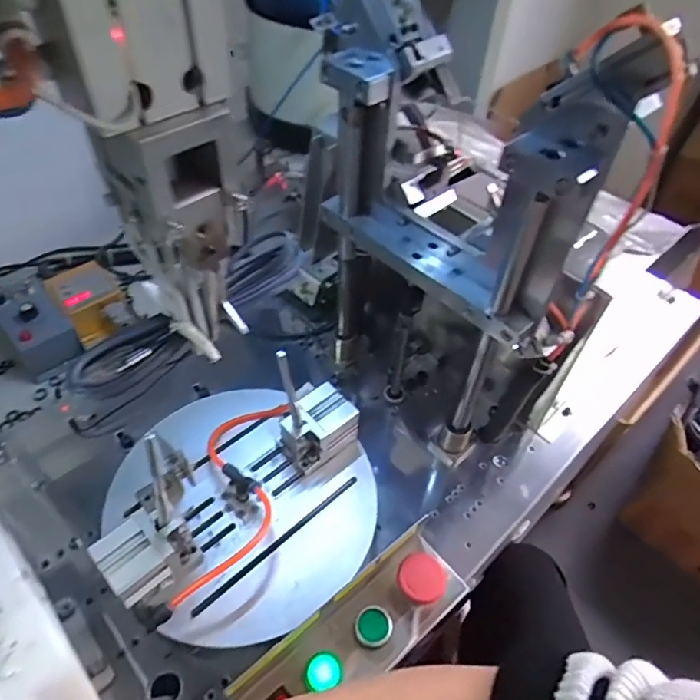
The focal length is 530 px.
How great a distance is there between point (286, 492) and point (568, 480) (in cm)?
89.4

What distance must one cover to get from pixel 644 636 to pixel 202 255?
4.746 ft

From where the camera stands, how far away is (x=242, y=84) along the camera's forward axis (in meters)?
0.839

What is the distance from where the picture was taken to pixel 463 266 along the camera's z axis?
0.478m

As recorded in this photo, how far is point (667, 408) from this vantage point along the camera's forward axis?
111.3 cm

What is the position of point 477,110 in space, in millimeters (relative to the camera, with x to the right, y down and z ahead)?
(216, -404, 896)

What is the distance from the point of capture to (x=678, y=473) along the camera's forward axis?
1031mm

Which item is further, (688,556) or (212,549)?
(688,556)

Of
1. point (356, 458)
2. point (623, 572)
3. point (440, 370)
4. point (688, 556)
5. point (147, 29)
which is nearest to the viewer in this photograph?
point (147, 29)

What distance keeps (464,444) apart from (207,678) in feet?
1.113

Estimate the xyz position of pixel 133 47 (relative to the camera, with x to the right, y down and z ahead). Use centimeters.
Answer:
(-8.1, -11.4, 19.9)

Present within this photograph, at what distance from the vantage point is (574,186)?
0.341m

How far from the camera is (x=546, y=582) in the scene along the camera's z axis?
2.243ft

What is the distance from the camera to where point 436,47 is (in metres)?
0.435

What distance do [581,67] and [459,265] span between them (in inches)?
7.30

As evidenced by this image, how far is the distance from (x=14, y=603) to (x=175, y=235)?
302 mm

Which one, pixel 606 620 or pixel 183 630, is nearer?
pixel 183 630

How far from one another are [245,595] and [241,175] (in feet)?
2.342

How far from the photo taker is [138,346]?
12.63 inches

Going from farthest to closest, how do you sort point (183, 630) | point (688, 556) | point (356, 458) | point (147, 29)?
point (688, 556)
point (356, 458)
point (183, 630)
point (147, 29)

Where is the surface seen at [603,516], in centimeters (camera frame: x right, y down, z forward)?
(59.0, 38.6, 123.2)

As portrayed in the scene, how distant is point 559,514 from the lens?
127.6 centimetres

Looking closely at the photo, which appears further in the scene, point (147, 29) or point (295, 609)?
point (295, 609)
